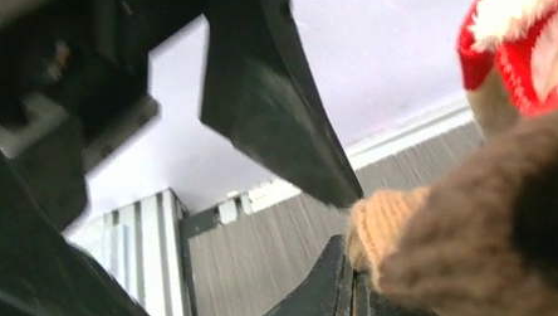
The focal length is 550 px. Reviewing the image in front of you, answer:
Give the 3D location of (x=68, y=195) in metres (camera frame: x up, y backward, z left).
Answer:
(-0.012, -0.177, 0.063)

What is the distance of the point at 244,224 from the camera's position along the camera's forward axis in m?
0.64

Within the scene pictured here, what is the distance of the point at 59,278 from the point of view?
13.0 cm

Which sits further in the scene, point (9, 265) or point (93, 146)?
point (93, 146)

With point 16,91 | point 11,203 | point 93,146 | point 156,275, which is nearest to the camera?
point 11,203

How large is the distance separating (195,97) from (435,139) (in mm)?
279

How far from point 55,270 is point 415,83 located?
0.60 metres

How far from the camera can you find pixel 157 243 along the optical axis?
66.0 centimetres

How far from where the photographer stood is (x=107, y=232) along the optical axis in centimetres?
70.4

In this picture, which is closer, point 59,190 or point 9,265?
point 9,265

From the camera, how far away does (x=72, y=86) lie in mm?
170

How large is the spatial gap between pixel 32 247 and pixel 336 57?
54.4 centimetres

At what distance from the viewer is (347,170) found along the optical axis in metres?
0.21

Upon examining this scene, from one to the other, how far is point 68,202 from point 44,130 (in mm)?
31

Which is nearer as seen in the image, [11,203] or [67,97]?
[11,203]

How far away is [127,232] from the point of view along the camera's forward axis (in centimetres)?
69.3

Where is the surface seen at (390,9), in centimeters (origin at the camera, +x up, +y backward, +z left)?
(16.8, -61.2, -12.7)

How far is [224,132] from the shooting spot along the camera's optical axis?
9.04 inches

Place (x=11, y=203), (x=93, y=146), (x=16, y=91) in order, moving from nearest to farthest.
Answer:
(x=11, y=203) < (x=16, y=91) < (x=93, y=146)

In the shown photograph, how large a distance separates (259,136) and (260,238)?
1.330 ft

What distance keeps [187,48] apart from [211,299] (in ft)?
0.87

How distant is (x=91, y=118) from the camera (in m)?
0.18

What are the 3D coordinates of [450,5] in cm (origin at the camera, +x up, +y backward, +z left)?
(17.8, -62.0, -20.1)
